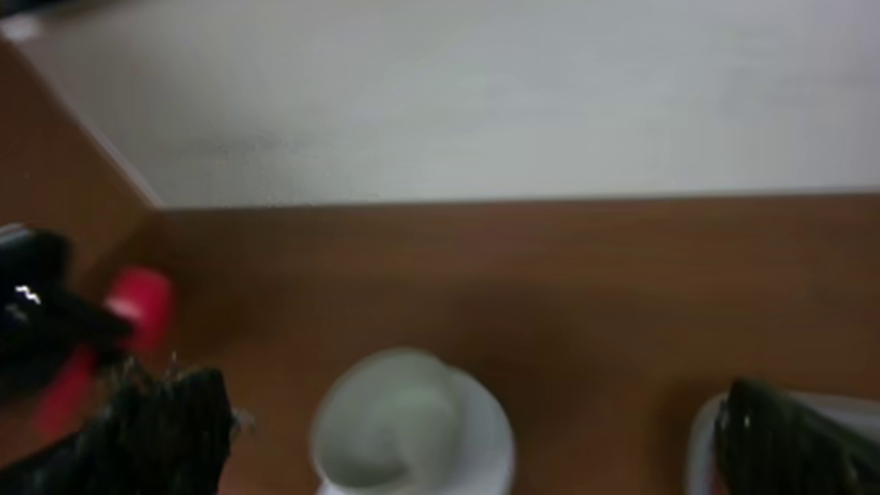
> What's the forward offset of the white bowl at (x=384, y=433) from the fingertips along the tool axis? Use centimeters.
The white bowl at (x=384, y=433): 24.0 centimeters.
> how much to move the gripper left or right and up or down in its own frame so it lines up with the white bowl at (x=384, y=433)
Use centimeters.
Go 8.2 centimeters to the left and 28.0 centimeters down.
